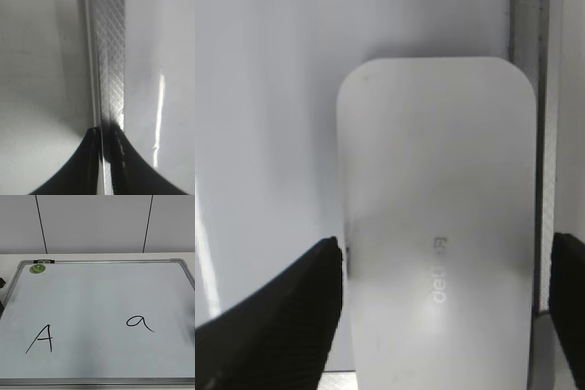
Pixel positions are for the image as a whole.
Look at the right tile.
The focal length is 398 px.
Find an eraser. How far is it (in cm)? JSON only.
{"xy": [439, 220], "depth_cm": 13.3}
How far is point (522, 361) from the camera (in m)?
0.146
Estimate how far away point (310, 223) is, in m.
0.162
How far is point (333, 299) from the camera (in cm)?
11.2
